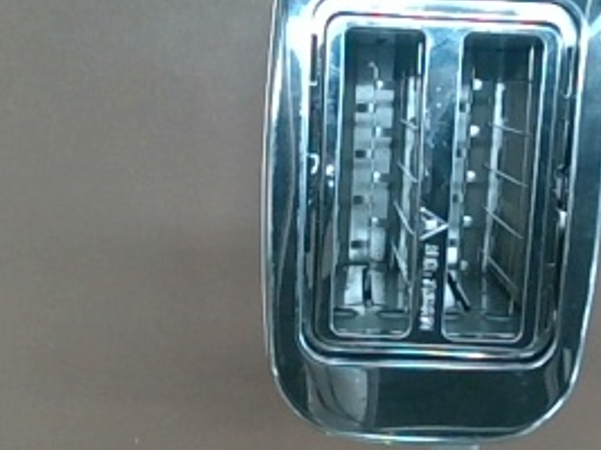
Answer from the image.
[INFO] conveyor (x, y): conveyor not found
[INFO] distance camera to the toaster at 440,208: 39.6cm
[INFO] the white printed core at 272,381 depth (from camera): not visible
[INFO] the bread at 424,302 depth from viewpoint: bread not visible
